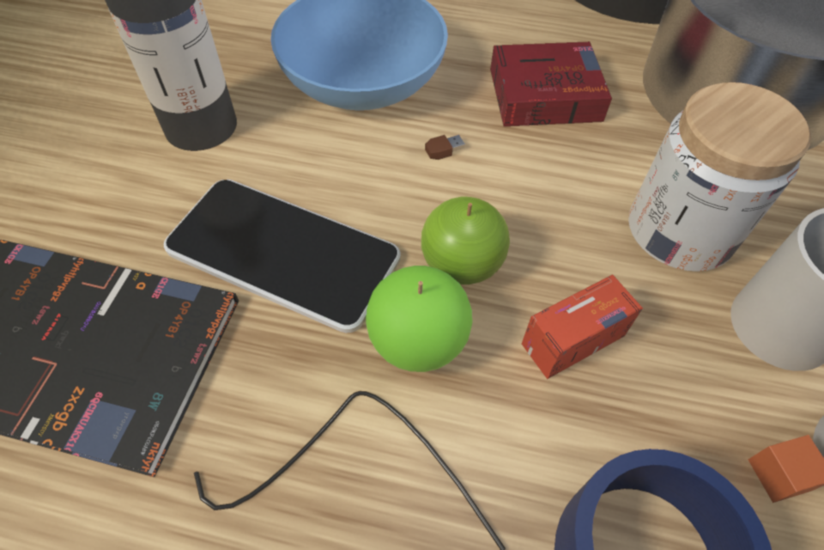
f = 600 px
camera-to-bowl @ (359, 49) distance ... 22 inches
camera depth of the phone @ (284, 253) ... 17 inches
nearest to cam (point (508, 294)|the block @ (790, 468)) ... the block @ (790, 468)
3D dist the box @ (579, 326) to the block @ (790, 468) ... 5 inches
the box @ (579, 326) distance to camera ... 14 inches
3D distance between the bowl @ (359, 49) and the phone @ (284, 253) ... 9 inches
